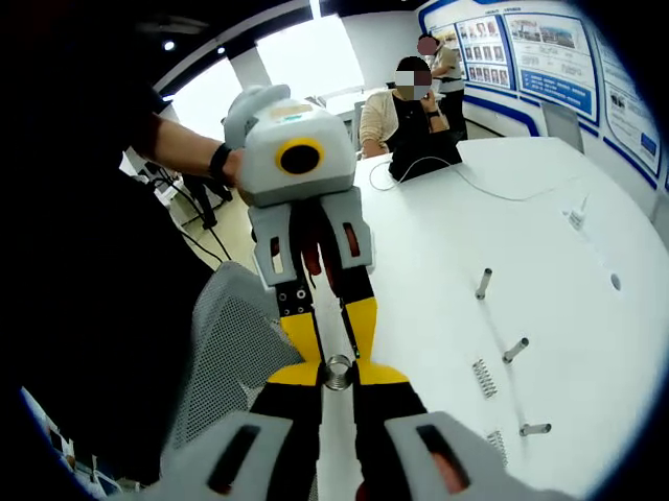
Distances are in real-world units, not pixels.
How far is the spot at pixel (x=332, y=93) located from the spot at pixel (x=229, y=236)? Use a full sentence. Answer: Taking depth into account, the spot at pixel (x=332, y=93) and the spot at pixel (x=229, y=236) are 126.1 inches apart.
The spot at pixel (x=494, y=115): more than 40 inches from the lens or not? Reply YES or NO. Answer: YES
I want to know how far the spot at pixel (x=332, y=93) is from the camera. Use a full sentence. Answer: From where the picture was taken, the spot at pixel (x=332, y=93) is about 128.8 inches away.
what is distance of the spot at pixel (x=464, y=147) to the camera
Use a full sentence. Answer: The estimated depth of the spot at pixel (x=464, y=147) from the camera is 23.5 inches.
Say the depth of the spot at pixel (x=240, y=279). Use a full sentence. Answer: Looking through the camera, the spot at pixel (x=240, y=279) is about 10.8 inches away.
